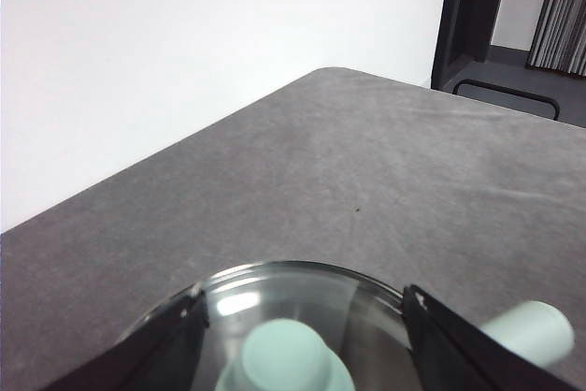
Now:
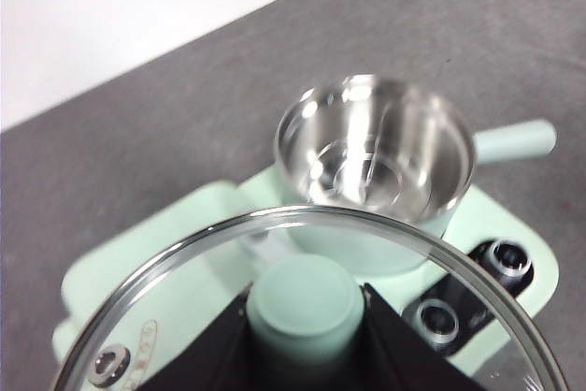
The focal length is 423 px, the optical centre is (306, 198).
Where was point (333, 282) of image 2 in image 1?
moved
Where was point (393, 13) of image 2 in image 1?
[283, 163]
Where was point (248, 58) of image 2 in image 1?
[94, 242]
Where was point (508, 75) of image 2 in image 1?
[432, 218]
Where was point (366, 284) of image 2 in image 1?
moved
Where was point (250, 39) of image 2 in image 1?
[100, 215]
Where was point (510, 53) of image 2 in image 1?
[425, 192]
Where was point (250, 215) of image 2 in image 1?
moved
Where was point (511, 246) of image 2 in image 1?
out of view
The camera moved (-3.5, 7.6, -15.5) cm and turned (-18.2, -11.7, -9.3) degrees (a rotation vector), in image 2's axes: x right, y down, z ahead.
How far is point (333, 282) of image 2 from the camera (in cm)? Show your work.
Match in image 1: it moved, so can't triangulate
Depth ≈ 10.3 cm
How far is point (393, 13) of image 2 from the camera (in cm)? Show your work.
Match in image 1: (283, 163)
Lens distortion: small
Without the rotation = (283, 163) rotated by (18.2, 11.7, 9.3) degrees = (390, 22)
Parallax in y = 22 − 13 = 9 px, too small to triangulate
Depth ≈ 67.4 cm
